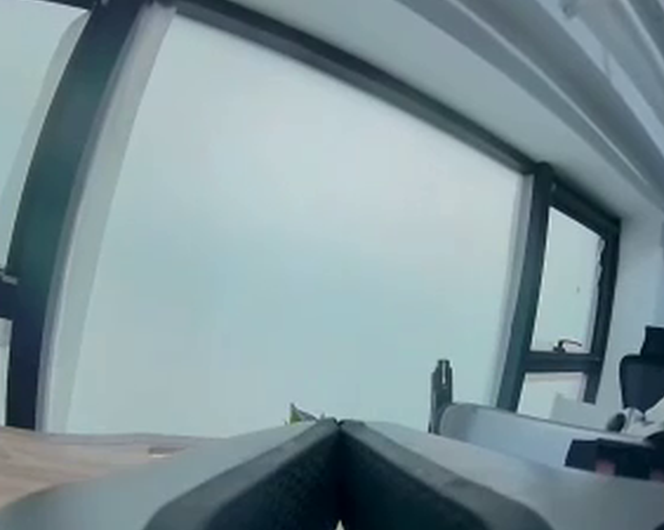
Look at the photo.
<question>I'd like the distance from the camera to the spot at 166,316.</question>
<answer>Estimated at 34.5in.</answer>
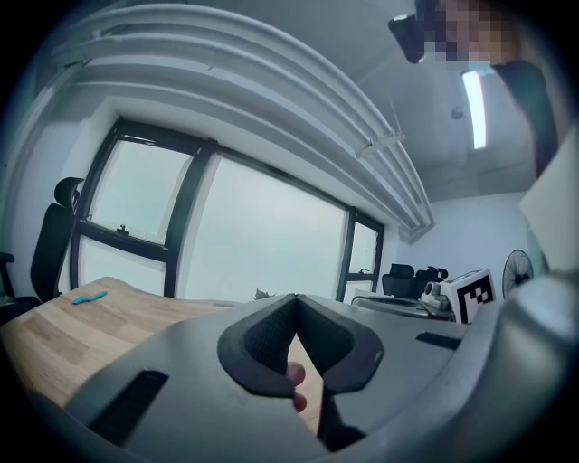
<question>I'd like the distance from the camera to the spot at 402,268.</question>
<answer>Estimated at 55.6in.</answer>
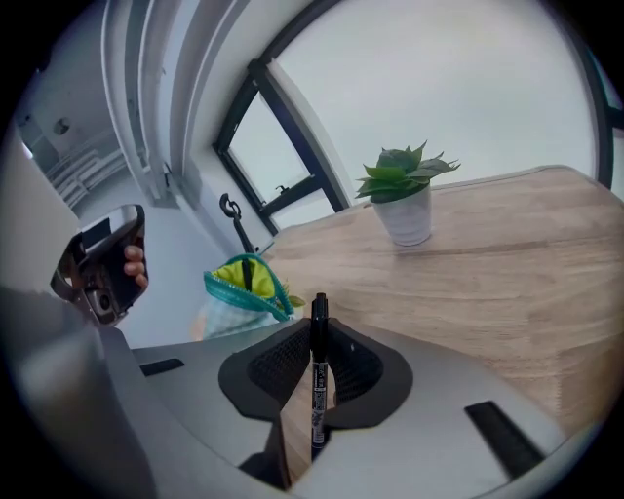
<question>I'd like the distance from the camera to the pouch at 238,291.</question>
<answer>Estimated at 4.9in.</answer>
